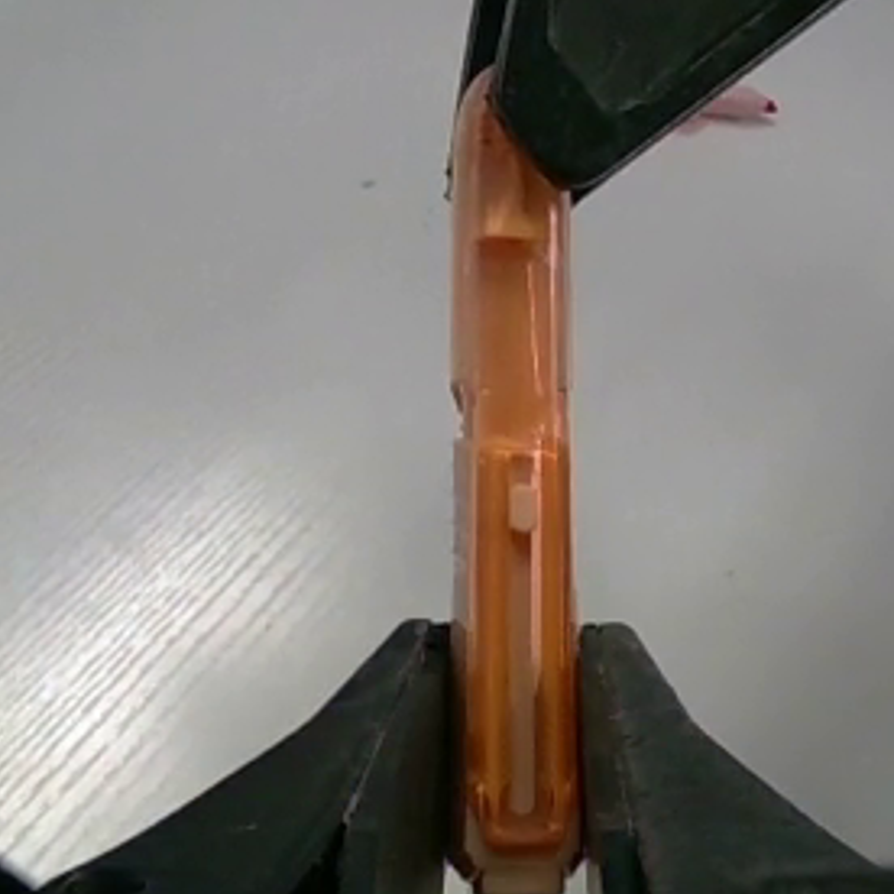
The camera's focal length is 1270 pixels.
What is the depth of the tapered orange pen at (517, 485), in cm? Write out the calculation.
Physical span ≈ 1.1 cm
Edge pixels: (459, 486), (569, 485)
Span in the image = √((569 − 459)² + (486 − 485)²) = 110 px
Depth = focal length × physical span ÷ span in the image = 1270 × 1.1 ÷ 110 = 12.7 cm
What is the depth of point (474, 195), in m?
0.129
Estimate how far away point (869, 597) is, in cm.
38.1
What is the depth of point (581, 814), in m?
0.088
